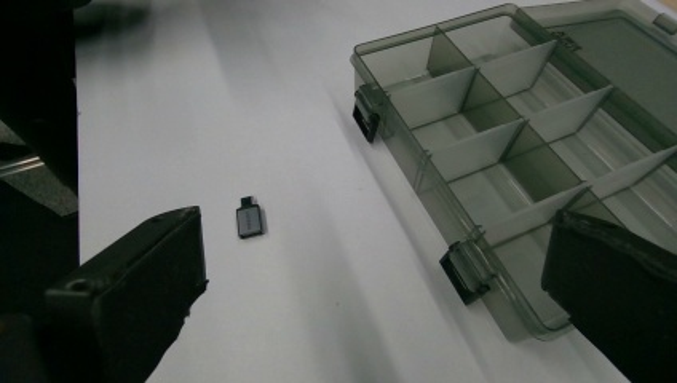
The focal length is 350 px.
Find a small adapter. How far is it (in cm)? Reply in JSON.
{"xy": [249, 221], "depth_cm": 20.7}
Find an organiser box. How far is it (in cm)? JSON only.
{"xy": [513, 134], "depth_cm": 20.1}
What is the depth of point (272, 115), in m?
0.257
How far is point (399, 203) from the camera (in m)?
0.216
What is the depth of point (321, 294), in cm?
18.9
